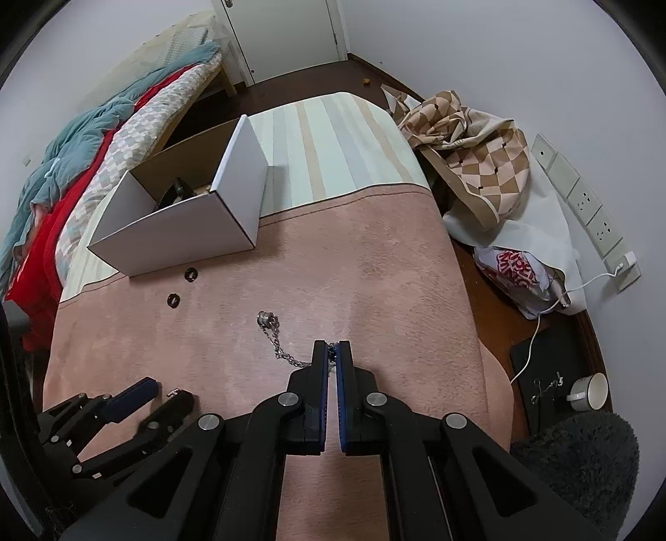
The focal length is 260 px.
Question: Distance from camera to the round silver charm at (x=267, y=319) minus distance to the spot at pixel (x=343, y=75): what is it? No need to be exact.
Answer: -1.23 m

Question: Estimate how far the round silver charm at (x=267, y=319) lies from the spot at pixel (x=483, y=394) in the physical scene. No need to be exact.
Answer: 0.15 m

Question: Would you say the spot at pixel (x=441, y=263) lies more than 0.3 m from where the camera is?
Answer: no

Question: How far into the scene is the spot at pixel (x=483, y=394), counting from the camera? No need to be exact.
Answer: 0.13 m

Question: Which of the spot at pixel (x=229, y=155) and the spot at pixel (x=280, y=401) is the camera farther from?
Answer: the spot at pixel (x=229, y=155)

